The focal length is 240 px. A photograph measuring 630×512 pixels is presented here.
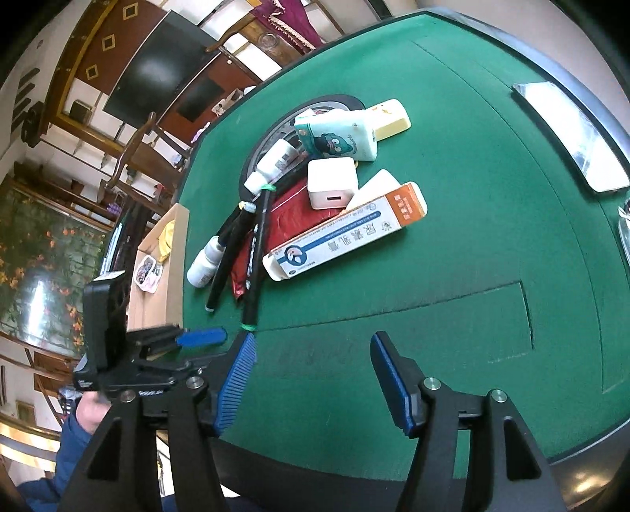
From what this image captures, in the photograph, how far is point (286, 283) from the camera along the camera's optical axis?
0.24 metres

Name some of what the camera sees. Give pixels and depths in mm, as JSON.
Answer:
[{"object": "cardboard box", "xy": [175, 252], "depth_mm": 390}]

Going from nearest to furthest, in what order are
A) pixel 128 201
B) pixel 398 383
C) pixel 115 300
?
pixel 398 383, pixel 115 300, pixel 128 201

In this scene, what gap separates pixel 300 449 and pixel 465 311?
18.2cm

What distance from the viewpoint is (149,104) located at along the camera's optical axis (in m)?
1.54

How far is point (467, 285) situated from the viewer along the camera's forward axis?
148mm

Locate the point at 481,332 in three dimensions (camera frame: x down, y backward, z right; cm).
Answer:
(4.2, -13.3, 11.6)

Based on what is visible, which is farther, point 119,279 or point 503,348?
point 119,279

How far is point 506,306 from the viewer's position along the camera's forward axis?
126 mm

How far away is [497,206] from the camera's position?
0.480 feet

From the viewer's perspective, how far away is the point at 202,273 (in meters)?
0.30

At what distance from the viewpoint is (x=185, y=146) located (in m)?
2.19

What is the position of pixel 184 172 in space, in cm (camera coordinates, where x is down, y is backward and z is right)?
(-31.6, -64.5, -40.9)

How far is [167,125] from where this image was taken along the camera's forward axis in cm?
188.3

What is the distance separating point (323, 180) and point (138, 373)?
0.789 ft

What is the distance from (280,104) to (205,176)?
23.9 centimetres

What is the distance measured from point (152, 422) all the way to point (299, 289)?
0.18 meters

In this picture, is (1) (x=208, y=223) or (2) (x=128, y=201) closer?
(1) (x=208, y=223)
